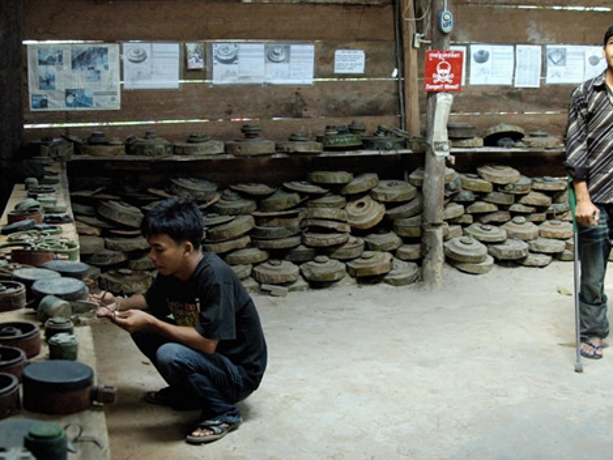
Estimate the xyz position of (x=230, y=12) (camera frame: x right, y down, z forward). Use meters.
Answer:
(-0.67, -1.91, 6.68)

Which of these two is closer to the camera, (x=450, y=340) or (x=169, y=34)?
(x=450, y=340)

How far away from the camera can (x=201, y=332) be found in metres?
3.41

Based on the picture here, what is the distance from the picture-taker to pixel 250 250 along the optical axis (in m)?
6.66

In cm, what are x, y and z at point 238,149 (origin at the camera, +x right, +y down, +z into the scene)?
(-58, -68, 646)

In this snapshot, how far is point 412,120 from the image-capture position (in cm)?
716

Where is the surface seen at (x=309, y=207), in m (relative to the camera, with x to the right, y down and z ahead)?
(0.02, -0.21, 6.86)

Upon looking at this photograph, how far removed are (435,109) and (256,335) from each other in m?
3.34

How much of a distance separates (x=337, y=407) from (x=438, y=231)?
2898 mm

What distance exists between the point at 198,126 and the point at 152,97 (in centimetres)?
46

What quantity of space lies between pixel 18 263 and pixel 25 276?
1.09ft

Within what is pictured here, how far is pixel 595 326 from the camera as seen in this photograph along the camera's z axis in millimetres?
4899

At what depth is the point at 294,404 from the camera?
4170mm

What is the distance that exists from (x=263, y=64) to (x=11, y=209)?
3119 millimetres

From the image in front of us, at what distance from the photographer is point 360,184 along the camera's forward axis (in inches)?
272

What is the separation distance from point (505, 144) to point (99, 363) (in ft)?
14.4

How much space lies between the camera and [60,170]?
19.1 ft

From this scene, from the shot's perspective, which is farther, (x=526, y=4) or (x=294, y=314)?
(x=526, y=4)

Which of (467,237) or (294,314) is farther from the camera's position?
(467,237)

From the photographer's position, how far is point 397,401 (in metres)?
4.21

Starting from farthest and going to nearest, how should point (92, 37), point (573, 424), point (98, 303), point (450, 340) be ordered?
point (92, 37), point (450, 340), point (573, 424), point (98, 303)

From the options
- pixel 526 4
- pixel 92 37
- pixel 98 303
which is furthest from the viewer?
pixel 526 4

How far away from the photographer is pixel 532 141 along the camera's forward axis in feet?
24.1
